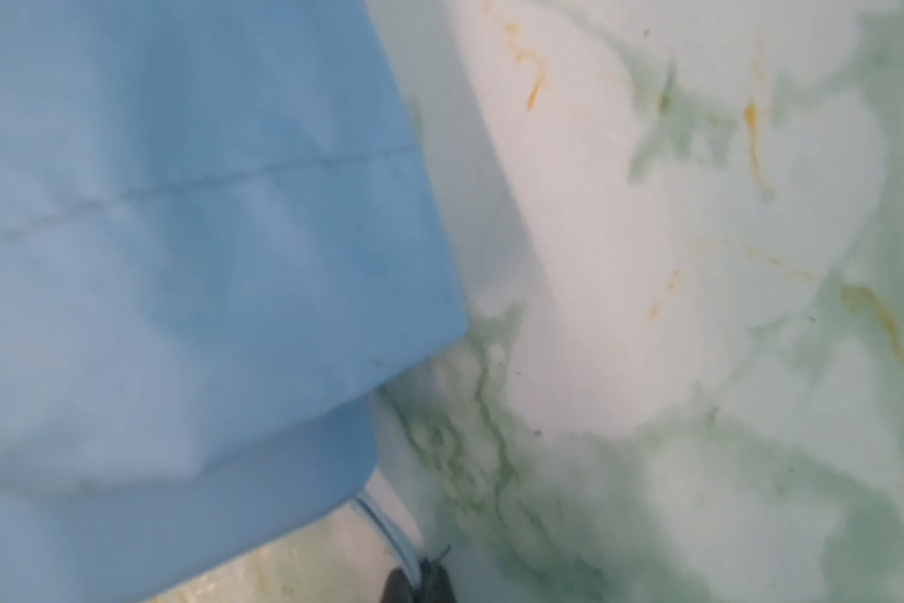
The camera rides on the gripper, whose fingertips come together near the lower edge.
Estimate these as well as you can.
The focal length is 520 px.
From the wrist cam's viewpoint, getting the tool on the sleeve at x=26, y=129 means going up.
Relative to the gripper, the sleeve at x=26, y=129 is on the left.
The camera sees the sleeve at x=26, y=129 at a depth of 2.0 in.
